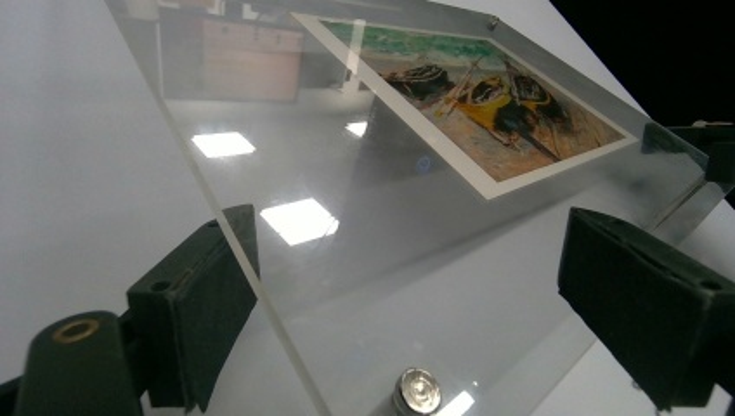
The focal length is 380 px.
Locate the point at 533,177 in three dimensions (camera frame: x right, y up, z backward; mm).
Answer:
(61, 11, -138)

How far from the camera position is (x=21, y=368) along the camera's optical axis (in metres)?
0.084

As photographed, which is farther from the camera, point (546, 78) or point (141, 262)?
point (546, 78)

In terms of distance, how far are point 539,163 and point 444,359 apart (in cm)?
8.8

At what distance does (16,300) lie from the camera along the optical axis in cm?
9.7

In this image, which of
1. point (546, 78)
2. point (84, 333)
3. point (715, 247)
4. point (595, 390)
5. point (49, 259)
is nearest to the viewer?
point (84, 333)

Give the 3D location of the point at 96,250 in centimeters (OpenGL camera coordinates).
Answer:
(-8.1, -1.3, -11.1)

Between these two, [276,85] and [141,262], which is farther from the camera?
[276,85]

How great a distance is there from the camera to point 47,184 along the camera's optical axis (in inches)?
4.47

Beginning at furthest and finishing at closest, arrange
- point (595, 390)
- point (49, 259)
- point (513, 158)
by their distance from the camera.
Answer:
point (595, 390)
point (513, 158)
point (49, 259)

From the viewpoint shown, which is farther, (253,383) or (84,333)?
(253,383)

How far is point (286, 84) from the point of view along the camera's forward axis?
15.0 cm

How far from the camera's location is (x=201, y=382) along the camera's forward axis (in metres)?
0.067

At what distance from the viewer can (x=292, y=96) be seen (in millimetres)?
146

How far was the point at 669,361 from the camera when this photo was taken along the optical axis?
0.216 ft

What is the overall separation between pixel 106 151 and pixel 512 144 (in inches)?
6.04

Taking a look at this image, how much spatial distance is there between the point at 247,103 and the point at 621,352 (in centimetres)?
13.0

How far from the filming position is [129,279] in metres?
0.111

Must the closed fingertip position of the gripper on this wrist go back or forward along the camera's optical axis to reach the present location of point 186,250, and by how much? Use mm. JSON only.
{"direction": "back", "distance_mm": 42}

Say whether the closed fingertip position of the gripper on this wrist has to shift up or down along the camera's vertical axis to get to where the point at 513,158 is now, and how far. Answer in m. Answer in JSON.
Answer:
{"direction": "up", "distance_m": 0.027}

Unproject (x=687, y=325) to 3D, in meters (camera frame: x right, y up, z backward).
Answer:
(0.053, -0.020, -0.062)

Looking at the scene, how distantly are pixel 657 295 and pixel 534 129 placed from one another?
0.421ft

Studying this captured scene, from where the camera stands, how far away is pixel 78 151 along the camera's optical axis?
0.402 ft

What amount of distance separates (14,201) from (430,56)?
0.185 m

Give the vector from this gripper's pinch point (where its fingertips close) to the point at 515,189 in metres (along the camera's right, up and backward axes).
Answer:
(0.040, 0.014, -0.013)

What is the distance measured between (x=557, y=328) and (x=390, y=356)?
0.101 metres

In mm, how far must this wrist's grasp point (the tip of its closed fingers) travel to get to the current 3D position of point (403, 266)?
52
